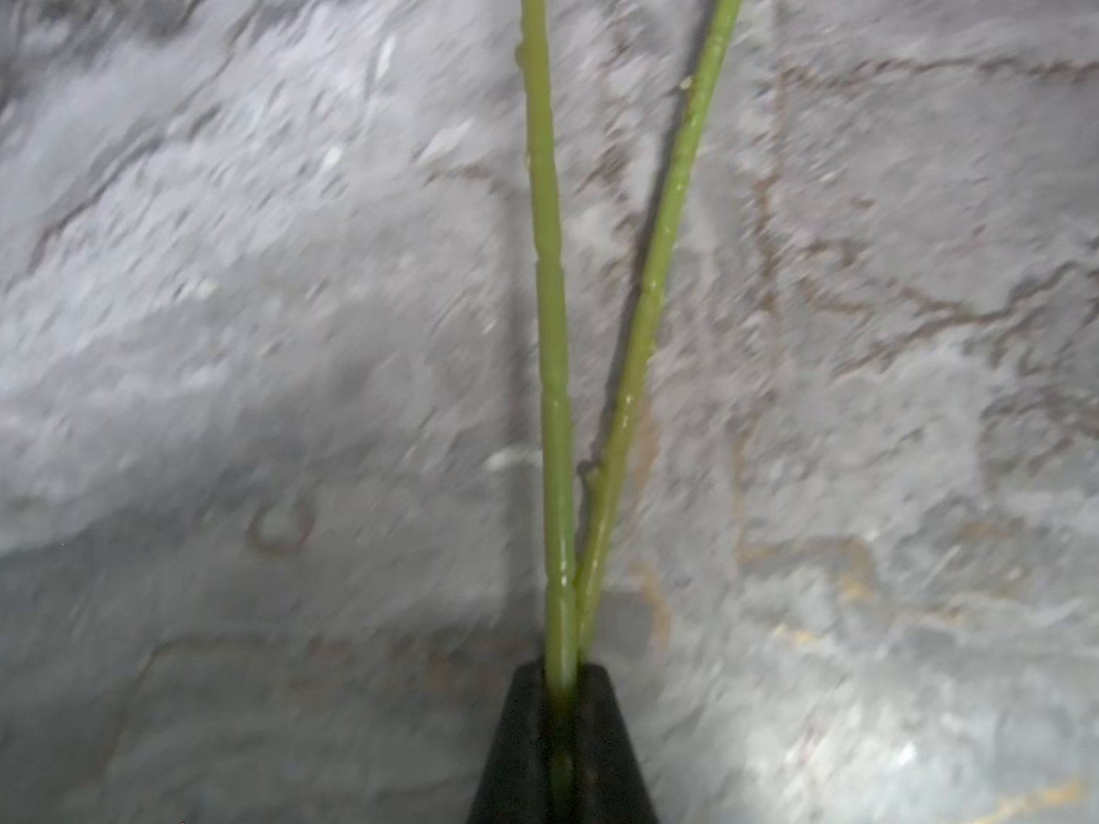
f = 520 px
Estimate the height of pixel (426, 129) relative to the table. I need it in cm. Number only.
0.0
